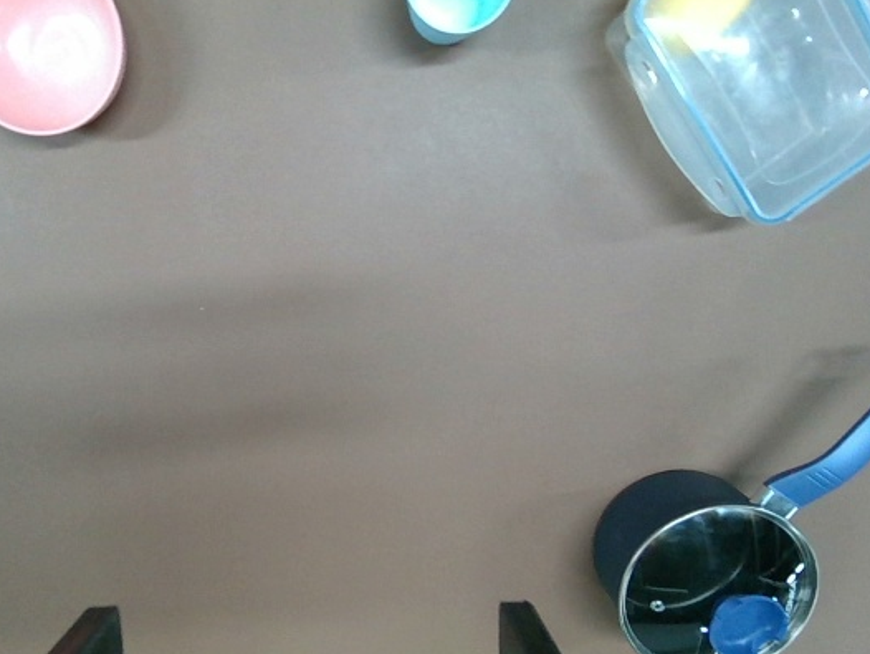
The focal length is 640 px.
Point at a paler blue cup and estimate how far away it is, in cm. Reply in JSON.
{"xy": [449, 10], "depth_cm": 49.7}
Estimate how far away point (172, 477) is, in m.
0.616
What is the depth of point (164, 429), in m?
0.603
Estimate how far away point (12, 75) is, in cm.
50.0
